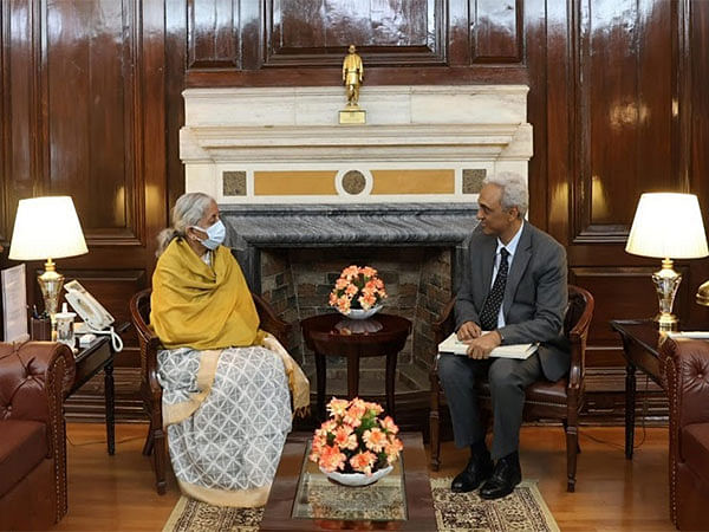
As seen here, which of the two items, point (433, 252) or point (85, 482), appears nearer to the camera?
point (85, 482)

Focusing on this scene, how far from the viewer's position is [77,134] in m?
5.16

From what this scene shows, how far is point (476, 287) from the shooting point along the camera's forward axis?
4.41 meters

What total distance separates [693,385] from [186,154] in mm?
2892

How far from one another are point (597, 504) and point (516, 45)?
96.2 inches

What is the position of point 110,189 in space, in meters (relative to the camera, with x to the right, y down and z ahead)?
(-1.37, -0.43, 5.19)

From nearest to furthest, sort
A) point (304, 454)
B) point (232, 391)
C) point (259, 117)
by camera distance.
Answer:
point (304, 454) < point (232, 391) < point (259, 117)

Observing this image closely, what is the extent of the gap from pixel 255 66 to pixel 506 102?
1.38 m

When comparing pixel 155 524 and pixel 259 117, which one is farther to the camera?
pixel 259 117

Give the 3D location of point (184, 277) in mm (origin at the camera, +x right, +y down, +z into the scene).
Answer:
(-779, 52, 4238)

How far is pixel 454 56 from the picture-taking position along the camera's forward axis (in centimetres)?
500

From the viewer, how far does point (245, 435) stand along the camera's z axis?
157 inches

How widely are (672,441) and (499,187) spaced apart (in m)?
1.34

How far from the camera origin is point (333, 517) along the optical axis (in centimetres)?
283

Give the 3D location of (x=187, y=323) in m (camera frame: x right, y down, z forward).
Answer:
(-0.76, 0.26, 4.20)

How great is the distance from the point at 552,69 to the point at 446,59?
580 millimetres

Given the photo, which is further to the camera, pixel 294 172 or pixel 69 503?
pixel 294 172

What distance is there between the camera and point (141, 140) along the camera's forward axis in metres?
5.14

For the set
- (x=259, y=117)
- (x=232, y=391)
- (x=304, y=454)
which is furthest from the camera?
(x=259, y=117)

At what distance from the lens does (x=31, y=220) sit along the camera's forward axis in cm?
420

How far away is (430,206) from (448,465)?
138 cm

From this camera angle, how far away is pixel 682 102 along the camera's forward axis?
196 inches

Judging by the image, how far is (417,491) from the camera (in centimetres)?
301
